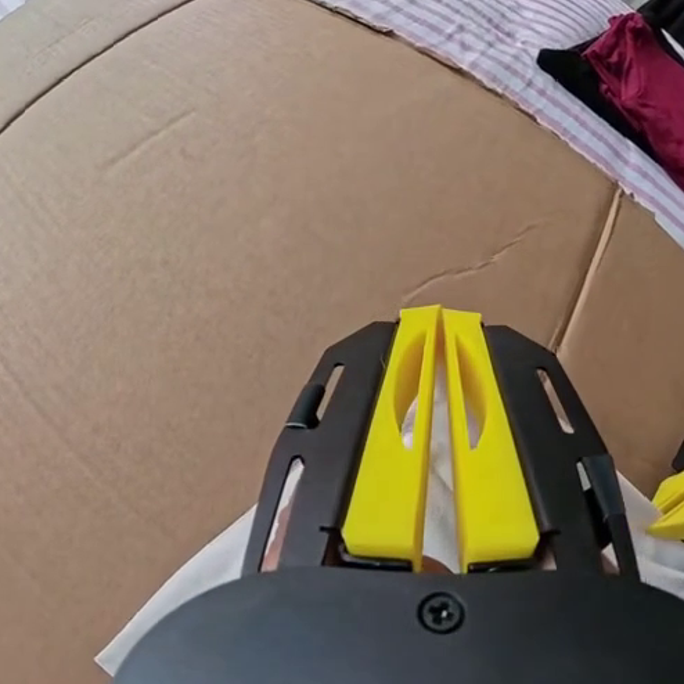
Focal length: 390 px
1. Estimate the distance between the camera and the point at (658, 261). Tell me briefly.
Somewhere near 35.6 cm.
2. Checking: how far is the point at (576, 342) from my camera right now? Answer in a sentence.
Its depth is about 31.3 cm.
3. What distance separates the point at (540, 85) from the camera? Tell me briefly.
About 45.8 cm from the camera.
4. Does the point at (632, 463) lie farther from the camera than the point at (222, 14)?
No
5. how far away is the point at (168, 213) from the camera in this shot
Tell me briefly.
31.8 cm or so.
6. How far from the camera would you say the point at (558, 53) is? Answer in a sentence.
That's 44.8 cm.
